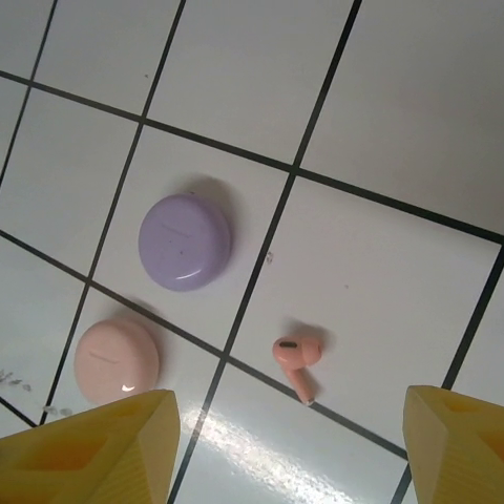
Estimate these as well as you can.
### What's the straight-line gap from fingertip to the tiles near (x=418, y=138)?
14 cm

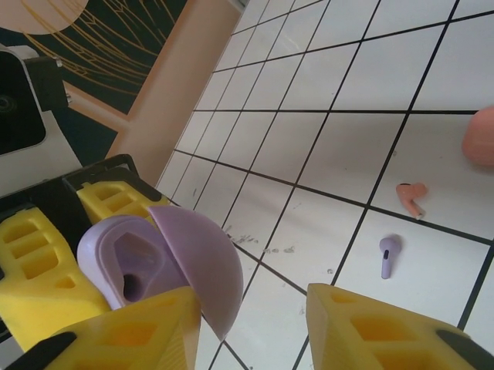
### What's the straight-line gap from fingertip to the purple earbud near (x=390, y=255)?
19 cm

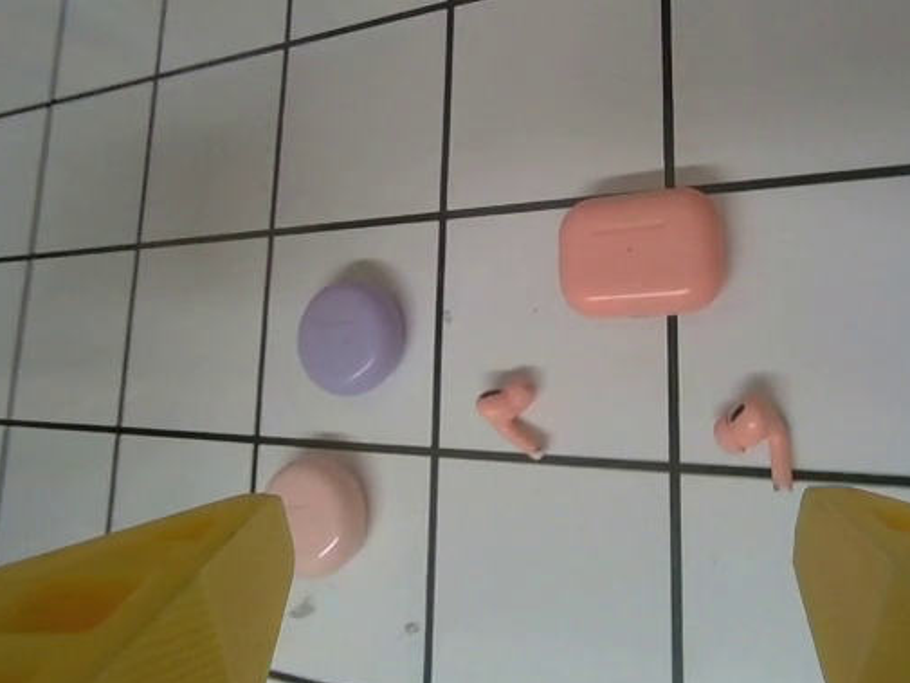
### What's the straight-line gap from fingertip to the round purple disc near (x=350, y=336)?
22 cm

